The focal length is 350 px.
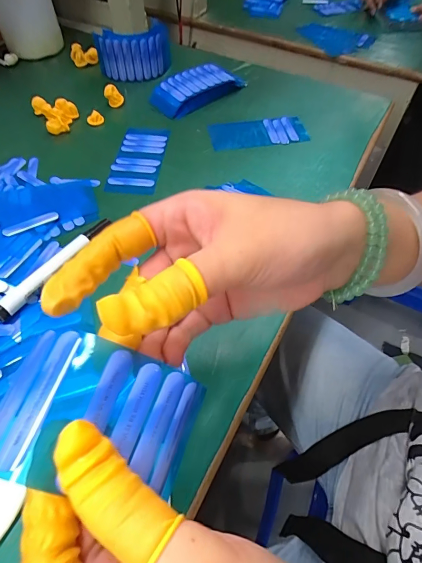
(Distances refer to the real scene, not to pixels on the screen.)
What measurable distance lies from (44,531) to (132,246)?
0.112m

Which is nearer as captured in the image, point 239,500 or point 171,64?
point 171,64

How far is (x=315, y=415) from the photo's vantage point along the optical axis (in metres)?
0.456

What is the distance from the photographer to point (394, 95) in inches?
22.85

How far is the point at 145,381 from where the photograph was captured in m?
0.144

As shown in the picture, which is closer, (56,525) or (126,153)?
(56,525)

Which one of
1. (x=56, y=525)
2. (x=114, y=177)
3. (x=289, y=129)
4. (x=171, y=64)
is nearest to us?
(x=56, y=525)

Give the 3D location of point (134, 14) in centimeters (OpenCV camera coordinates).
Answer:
(-12.1, -42.2, 55.8)

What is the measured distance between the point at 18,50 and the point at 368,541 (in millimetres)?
784

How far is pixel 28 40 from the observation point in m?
0.553

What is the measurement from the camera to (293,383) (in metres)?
0.473

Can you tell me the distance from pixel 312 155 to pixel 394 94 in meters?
0.277

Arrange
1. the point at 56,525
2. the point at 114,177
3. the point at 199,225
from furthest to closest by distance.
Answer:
the point at 114,177 > the point at 199,225 > the point at 56,525

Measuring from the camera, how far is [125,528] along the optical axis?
107mm

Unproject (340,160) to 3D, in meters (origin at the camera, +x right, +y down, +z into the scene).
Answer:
(0.157, -0.146, 0.428)

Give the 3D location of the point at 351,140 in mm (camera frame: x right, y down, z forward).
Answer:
(178, -178, 448)

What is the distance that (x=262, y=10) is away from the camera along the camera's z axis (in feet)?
2.267

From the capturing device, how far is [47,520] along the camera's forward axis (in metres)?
0.114

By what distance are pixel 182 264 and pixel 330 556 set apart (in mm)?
350

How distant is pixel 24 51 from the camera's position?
1.852ft

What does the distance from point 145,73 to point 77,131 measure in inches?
5.87

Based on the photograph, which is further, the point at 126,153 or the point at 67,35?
the point at 67,35

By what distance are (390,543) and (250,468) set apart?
27.61 inches
